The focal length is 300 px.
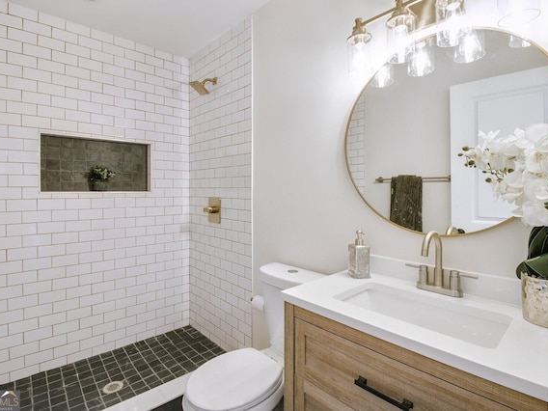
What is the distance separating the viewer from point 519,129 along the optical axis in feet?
3.11

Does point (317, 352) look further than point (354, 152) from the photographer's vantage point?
No

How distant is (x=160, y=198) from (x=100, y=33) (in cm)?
132

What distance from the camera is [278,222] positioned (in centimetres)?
191

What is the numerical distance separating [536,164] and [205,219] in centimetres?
215

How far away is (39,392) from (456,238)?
2.49m

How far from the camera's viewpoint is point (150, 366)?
7.04ft

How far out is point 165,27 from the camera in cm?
220

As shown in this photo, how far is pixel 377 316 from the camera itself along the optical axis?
0.93 meters

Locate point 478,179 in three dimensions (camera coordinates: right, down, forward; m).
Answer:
(0.74, -0.09, 1.12)

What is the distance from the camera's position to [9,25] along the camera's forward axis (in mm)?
1902

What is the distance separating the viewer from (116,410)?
169cm

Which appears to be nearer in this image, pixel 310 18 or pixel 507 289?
pixel 507 289

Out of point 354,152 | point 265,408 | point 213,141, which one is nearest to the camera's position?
point 265,408

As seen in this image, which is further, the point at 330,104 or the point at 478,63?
the point at 330,104

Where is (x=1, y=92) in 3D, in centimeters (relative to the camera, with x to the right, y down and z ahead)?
(-174, -72, 189)

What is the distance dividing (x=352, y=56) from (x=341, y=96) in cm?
19

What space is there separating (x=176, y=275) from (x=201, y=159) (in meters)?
1.05

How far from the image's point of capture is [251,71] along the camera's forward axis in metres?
2.07

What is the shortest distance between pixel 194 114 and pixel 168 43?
1.89ft

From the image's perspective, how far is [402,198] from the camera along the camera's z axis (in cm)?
132

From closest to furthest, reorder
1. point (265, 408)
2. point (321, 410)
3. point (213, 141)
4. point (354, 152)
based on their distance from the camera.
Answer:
point (321, 410) → point (265, 408) → point (354, 152) → point (213, 141)

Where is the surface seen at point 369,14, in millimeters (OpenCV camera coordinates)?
(442, -880, 1406)
